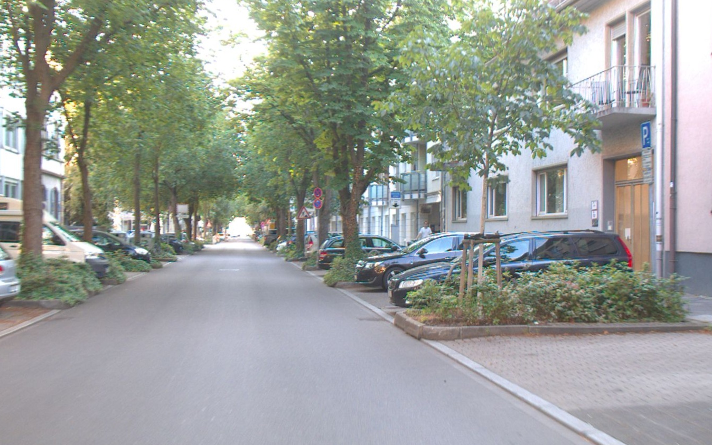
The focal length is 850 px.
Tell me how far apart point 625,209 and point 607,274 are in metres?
8.21

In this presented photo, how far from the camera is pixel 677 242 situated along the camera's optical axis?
18744 millimetres

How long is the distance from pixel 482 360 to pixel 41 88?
13.1m

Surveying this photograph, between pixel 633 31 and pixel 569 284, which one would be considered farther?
pixel 633 31

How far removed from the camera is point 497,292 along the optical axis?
43.3 feet

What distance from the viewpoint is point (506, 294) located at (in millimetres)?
13325

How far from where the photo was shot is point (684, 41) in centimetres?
1852

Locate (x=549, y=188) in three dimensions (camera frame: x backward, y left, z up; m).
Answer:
(-29.64, -6.61, 1.11)

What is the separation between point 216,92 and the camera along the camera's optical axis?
33.8m

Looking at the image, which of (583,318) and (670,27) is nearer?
(583,318)

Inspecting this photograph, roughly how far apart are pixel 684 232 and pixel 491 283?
17.4 feet

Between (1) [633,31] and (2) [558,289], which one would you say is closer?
(2) [558,289]

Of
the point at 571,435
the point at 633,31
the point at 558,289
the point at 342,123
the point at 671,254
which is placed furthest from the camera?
the point at 342,123

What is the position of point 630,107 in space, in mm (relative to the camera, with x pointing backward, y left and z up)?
(-19876, -6263, 2503)

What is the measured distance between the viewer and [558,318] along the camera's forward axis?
1363 cm

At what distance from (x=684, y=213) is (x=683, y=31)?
12.1 ft

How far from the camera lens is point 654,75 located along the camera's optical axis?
790 inches

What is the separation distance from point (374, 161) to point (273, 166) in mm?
27644

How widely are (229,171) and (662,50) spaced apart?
162 ft

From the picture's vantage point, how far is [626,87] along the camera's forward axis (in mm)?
21433

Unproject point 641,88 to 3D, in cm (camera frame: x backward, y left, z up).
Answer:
(-2020, -662, 296)

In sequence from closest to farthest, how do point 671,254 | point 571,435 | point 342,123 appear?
point 571,435 → point 671,254 → point 342,123

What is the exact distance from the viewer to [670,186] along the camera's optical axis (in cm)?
1900
